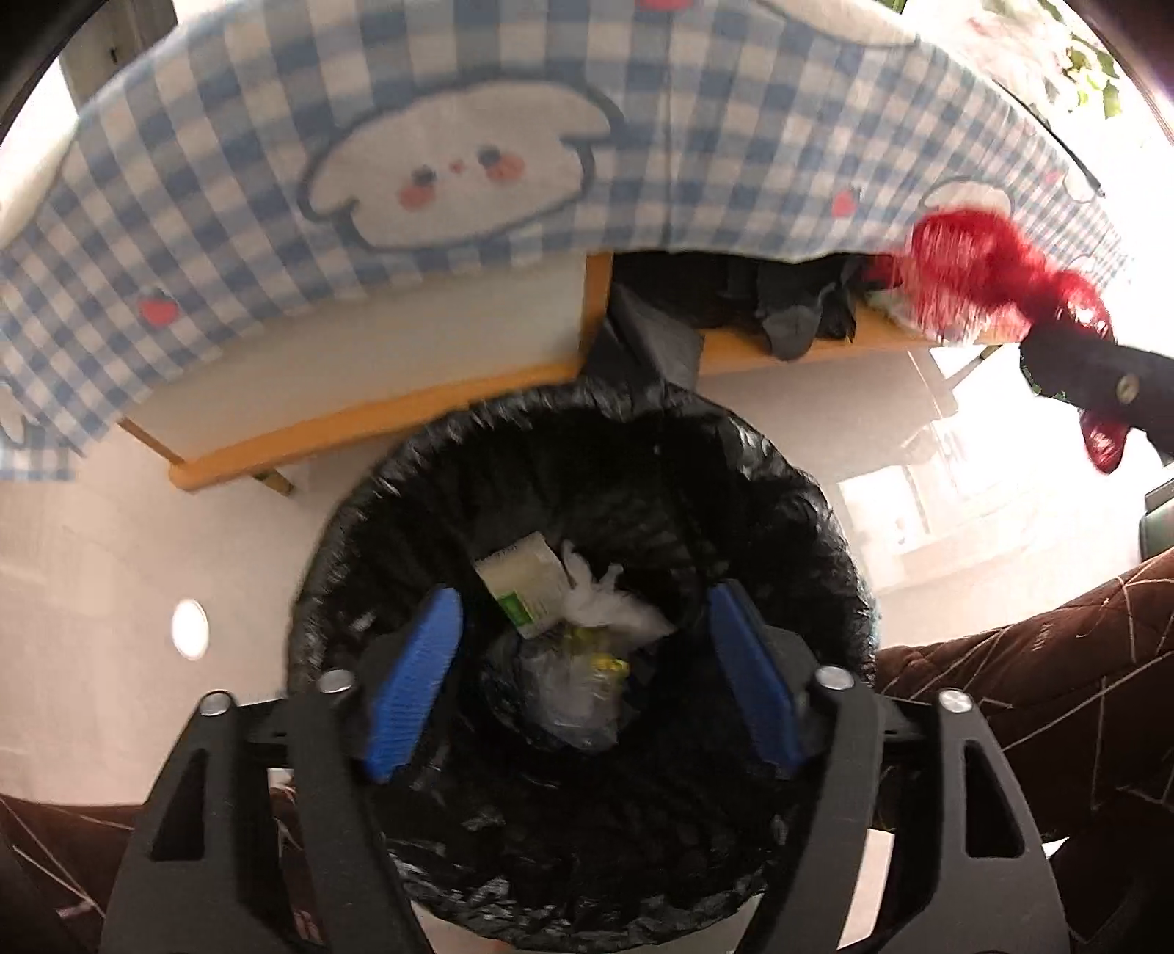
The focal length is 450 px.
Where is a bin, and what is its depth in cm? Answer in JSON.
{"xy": [352, 543], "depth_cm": 19.2}
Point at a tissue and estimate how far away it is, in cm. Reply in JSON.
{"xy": [608, 601], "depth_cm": 38.9}
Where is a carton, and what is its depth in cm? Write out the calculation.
Pixel: (525, 583)
Endpoints: (499, 603), (563, 566)
Span in pixels = √((563 − 499)² + (603 − 566)²) = 74 px
Physical span ≈ 5.9 cm
Distance = focal length × physical span ÷ span in pixels = 450 × 5.9 ÷ 74 = 35.9 cm
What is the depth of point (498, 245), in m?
0.184
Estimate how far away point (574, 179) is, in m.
0.157
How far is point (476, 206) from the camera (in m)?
0.160
